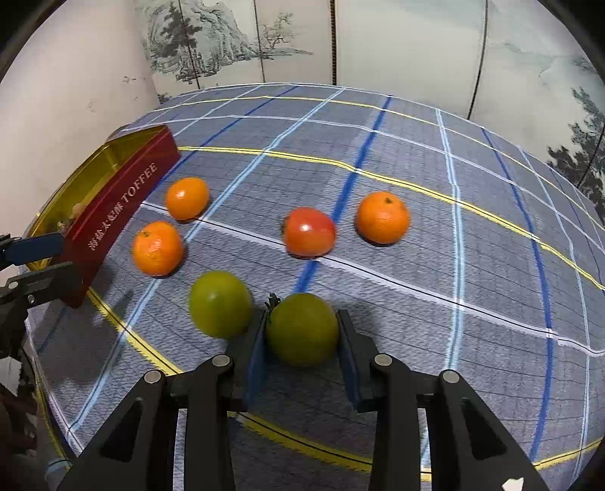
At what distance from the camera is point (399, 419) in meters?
0.048

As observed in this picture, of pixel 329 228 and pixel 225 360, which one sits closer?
pixel 225 360

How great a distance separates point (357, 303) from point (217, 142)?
0.890 ft

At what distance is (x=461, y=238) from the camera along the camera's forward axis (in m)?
0.158

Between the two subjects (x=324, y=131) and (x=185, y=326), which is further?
(x=324, y=131)

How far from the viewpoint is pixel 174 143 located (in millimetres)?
239

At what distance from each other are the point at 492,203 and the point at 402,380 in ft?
0.760

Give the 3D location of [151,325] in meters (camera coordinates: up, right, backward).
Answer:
(-0.048, -0.102, -0.131)

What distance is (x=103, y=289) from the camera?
0.490 ft

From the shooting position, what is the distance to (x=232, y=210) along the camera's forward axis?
18.9 cm

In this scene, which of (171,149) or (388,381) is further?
(171,149)

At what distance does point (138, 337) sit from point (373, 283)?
0.539 feet

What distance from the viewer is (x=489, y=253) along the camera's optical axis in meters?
0.148

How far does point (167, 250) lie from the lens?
139mm

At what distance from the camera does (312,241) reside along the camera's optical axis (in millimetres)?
139

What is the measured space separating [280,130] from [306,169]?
10.7cm

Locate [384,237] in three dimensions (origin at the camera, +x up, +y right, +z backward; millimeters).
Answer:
(13, 55, -147)

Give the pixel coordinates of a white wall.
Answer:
[75,76]

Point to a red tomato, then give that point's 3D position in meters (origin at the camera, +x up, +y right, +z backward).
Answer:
[309,231], at (0.015, 0.005, -0.138)

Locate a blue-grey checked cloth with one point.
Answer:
(453, 226)
